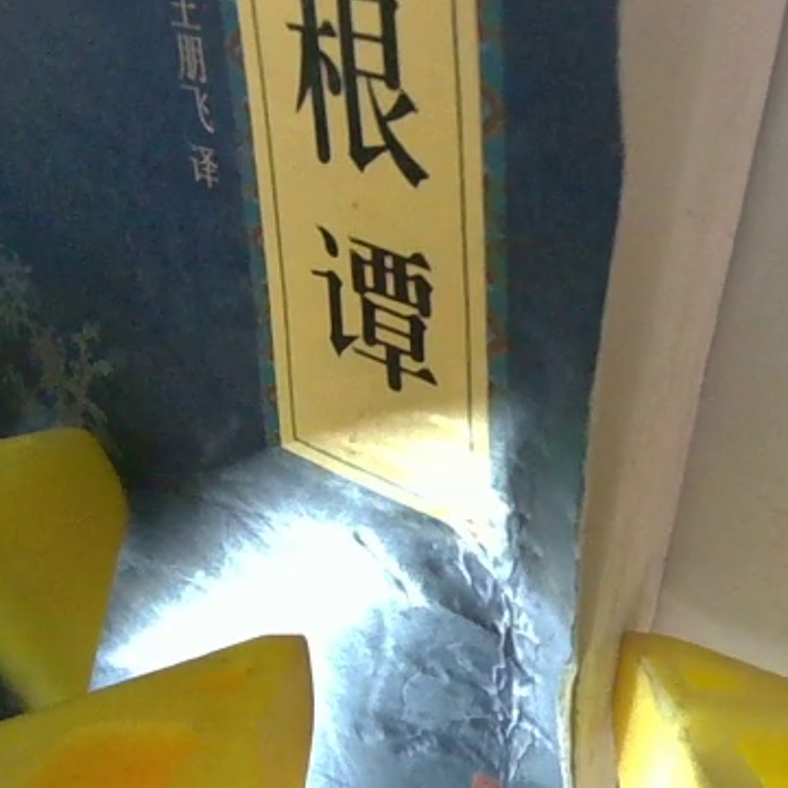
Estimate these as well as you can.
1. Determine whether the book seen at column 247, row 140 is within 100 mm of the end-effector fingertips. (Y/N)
Y
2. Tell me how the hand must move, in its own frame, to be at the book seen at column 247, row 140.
22 mm to the left, 54 mm up, 20 mm forward
